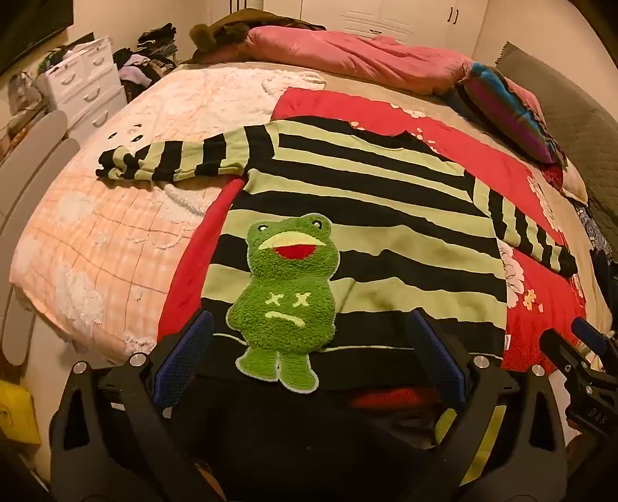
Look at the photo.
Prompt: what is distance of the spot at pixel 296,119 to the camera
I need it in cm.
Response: around 43.5 cm

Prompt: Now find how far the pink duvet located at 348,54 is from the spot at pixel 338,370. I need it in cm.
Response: around 97.2 cm

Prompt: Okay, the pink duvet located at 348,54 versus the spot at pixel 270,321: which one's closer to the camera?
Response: the spot at pixel 270,321

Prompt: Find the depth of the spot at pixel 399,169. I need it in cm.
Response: around 40.4 cm

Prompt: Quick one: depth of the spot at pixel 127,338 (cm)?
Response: around 21.7 cm

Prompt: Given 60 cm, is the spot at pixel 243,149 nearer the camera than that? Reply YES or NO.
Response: YES

